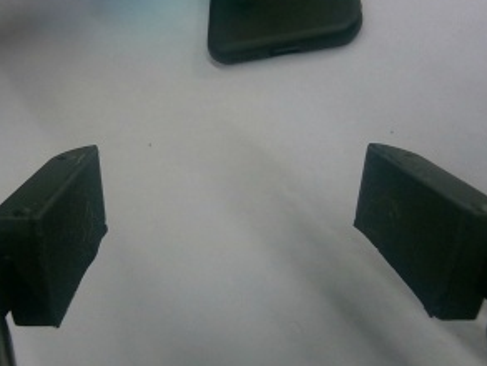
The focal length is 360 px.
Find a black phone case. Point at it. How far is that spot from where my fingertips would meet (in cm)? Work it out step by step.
Where the fingertips would meet: at (234, 195), depth ≈ 11.2 cm
Black phone case: at (285, 15), depth ≈ 18.1 cm
Ahead = object depth − fingertip depth = 18.1 − 11.2 = 6.9 cm
Right of the fingertips ≈ 3.1 cm
Down from the fingertips ≈ -8.6 cm
Distance = √(ahead² + right² + down²) = √(6.9² + 3.1² + (-8.6)²) = 11.5 cm
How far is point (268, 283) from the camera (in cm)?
14.0
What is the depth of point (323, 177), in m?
0.151
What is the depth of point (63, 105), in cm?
21.9
